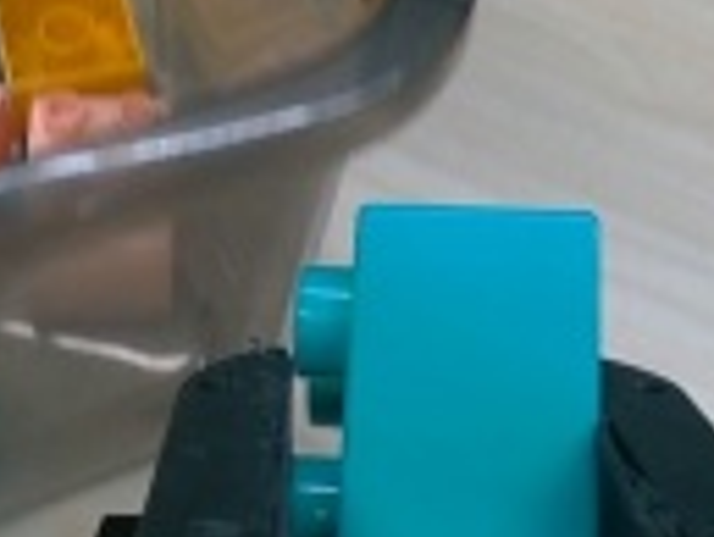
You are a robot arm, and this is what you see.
I need to know: is the spot at x=595, y=91 nearer the camera than the spot at x=434, y=13 is? (Y/N)
N
What is the distance between the camera and the spot at x=412, y=467? Tell me briefly.
Looks like 3.4 inches.
How far is the spot at x=578, y=473 to the spot at x=412, y=467? Tell me briefly.
Straight line: 0.5 inches.
How far into the scene is the spot at x=511, y=379, counting from the camera? Tell me briefly.
I'd say 3.5 inches.
Checking: how far is the spot at x=561, y=417 from my camera right now? Tell me briefly.
Around 3.4 inches.
What's the 3D distance the spot at x=561, y=417 to the spot at x=511, y=379? Tell me briefly.
Around 0.2 inches.
From this vantage point, how far off is the spot at x=578, y=473? Tell me briefly.
3.4 inches or so.
